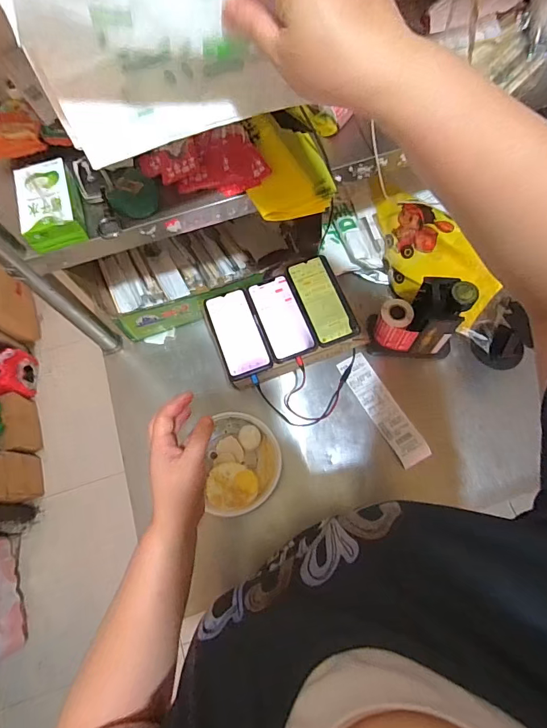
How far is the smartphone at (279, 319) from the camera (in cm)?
69.4
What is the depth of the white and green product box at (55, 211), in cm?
50.9
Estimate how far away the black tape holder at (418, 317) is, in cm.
69.5
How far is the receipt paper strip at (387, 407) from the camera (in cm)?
72.5
